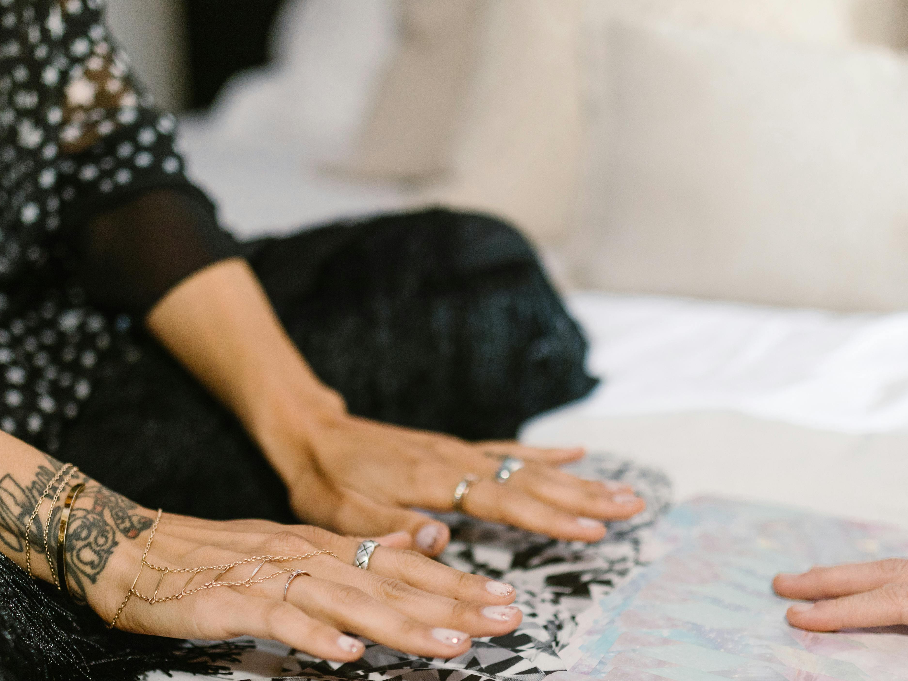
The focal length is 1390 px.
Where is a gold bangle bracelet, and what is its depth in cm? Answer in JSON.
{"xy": [65, 538], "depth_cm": 64.7}
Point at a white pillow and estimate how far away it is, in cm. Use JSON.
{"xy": [893, 179], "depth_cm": 101.4}
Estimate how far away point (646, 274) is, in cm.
110.6
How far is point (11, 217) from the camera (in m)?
0.892
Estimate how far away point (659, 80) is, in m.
1.082
